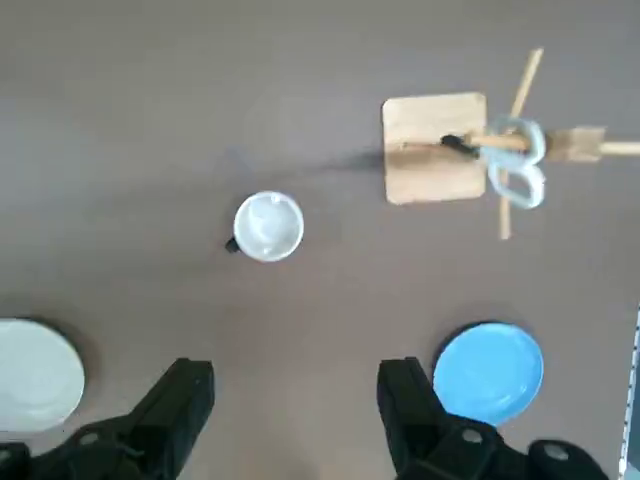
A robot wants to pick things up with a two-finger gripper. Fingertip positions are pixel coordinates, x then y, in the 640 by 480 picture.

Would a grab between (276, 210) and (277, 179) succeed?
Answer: Yes

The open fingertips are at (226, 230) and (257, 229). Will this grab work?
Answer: Yes

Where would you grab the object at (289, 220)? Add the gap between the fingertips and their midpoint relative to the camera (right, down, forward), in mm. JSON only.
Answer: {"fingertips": [[260, 225], [309, 219]], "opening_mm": 71, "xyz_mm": [-55, -32, 568]}

